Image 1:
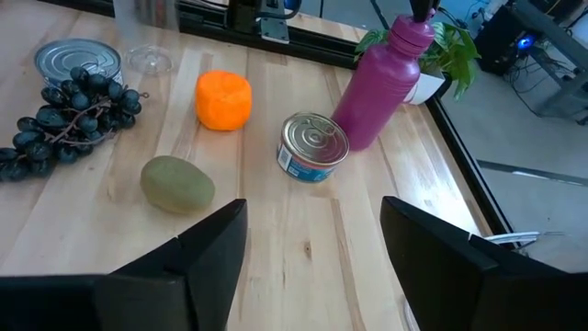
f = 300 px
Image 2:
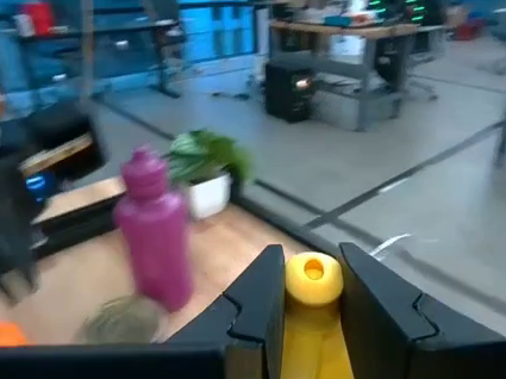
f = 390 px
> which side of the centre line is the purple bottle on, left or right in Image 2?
left
